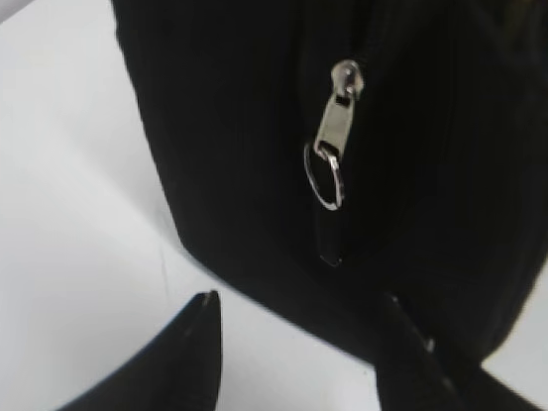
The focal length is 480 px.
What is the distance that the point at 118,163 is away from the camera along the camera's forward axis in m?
0.264

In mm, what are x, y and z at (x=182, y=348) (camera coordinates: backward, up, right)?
(-91, -26, -17)

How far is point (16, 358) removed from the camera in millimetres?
228

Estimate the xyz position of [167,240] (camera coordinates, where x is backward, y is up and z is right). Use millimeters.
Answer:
(-243, -17, -52)

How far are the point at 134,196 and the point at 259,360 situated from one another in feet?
0.345

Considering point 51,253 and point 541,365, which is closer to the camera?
point 541,365

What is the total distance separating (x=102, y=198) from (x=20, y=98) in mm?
91

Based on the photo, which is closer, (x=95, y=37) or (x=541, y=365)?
(x=541, y=365)

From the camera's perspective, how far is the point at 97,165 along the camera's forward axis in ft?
0.868

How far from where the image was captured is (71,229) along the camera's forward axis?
25.0cm

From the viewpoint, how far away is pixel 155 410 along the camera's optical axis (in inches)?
2.85

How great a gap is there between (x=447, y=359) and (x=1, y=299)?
223mm

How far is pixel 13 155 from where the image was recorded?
272 mm

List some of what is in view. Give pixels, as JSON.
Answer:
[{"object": "silvery zipper", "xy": [335, 132]}]

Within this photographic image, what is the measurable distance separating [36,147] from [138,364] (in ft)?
0.730

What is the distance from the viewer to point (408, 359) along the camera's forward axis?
0.091m

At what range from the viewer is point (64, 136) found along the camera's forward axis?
276mm

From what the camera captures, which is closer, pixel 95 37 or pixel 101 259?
pixel 101 259
